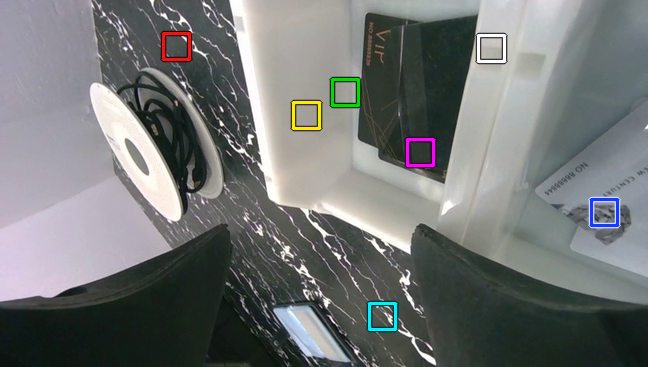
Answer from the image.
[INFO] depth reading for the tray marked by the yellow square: 201 millimeters
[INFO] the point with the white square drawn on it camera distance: 86 millimeters
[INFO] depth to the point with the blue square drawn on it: 158 millimeters
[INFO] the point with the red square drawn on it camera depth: 353 millimeters
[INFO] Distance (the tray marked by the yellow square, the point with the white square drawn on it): 128 millimeters
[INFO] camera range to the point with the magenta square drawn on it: 210 millimeters
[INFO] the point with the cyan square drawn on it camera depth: 351 millimeters
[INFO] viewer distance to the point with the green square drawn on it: 223 millimeters
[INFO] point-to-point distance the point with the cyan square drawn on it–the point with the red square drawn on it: 363 millimeters
